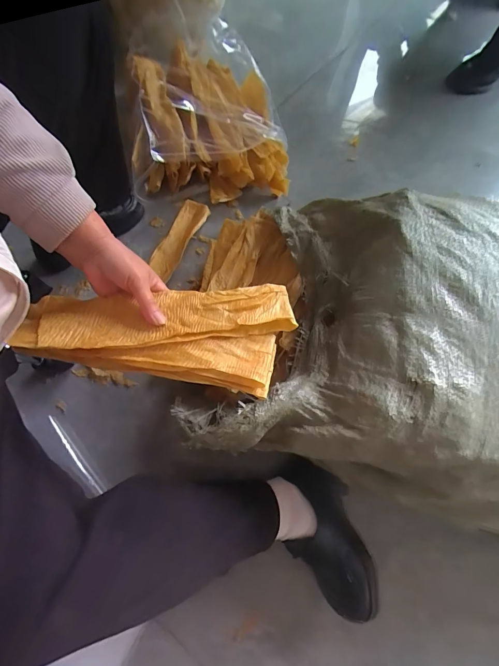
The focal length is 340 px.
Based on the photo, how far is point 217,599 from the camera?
0.590 meters

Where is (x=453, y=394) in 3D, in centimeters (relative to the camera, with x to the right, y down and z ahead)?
(25.4, 7.7, 42.5)

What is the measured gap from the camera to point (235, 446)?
18.53 inches

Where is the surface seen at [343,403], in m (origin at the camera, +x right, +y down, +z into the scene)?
(0.126, 0.094, 0.458)

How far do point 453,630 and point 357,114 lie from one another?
50.21 inches

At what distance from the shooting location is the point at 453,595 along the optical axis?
1.961ft

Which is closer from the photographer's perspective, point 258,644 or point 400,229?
point 400,229

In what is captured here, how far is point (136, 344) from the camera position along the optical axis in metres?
0.392

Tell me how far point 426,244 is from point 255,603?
64.6cm

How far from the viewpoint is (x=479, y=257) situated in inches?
18.76

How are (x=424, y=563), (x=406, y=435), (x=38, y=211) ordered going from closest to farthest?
(x=38, y=211), (x=406, y=435), (x=424, y=563)

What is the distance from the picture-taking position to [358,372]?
46.5cm

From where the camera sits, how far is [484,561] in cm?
60.0

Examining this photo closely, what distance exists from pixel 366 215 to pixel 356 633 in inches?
27.17

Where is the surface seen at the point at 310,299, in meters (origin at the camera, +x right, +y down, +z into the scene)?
(0.104, -0.057, 0.579)

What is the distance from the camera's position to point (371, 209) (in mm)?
537

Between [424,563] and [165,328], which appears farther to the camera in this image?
[424,563]

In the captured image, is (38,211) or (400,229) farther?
(400,229)

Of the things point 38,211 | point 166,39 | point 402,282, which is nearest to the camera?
point 38,211

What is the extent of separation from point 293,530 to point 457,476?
24.0cm

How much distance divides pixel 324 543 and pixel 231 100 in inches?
37.81

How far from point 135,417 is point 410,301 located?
53.6cm

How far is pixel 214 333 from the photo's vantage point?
0.396 meters
